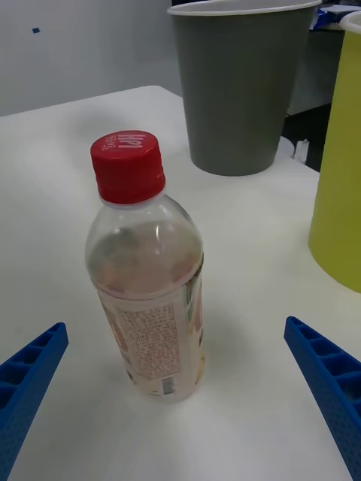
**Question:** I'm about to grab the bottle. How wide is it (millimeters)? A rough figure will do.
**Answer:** 63

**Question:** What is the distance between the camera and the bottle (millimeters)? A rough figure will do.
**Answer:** 145

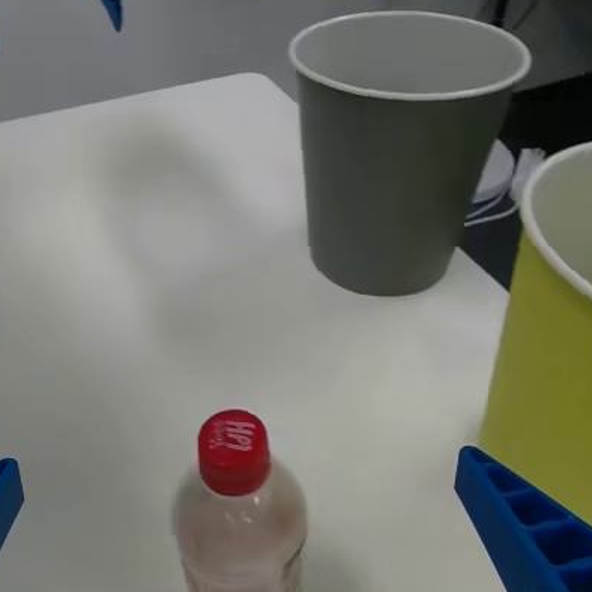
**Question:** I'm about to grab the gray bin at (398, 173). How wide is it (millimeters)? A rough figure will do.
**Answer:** 172

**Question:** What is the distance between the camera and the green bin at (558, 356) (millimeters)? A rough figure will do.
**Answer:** 318

